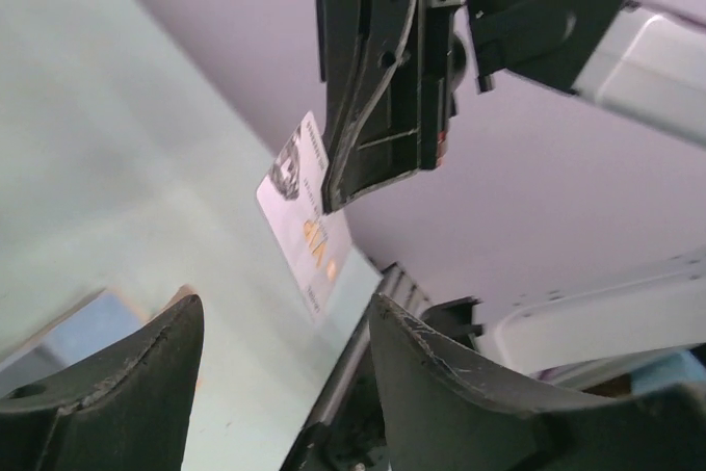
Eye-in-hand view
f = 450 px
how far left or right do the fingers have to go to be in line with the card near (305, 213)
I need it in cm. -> I'd say 0.8 cm to the right.
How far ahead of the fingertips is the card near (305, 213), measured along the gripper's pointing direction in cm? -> About 5.4 cm.
